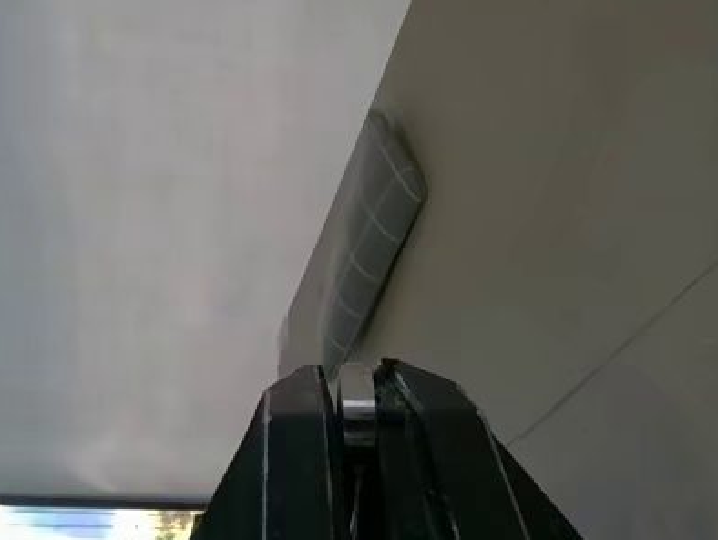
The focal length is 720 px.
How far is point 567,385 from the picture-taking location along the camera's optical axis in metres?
0.349

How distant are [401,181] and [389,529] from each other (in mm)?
498

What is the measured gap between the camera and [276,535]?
6.0 centimetres

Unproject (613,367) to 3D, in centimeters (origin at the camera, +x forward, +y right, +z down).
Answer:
(32.0, 10.8, 4.3)

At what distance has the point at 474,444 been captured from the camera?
0.072 meters

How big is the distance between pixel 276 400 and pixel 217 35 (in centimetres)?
83.6

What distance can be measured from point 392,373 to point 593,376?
0.871 feet

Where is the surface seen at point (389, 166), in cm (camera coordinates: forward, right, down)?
(56.6, 2.2, -7.8)

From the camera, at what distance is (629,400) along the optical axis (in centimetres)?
30.6

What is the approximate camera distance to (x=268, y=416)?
75mm

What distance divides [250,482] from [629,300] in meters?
0.277

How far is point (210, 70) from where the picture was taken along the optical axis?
34.56 inches

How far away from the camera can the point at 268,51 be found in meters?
0.863

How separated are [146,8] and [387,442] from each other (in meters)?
0.846

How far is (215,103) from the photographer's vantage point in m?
0.907

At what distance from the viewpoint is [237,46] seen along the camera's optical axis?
0.857 metres

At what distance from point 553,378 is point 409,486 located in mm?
309

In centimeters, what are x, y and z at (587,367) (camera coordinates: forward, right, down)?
(33.7, 10.3, 4.5)
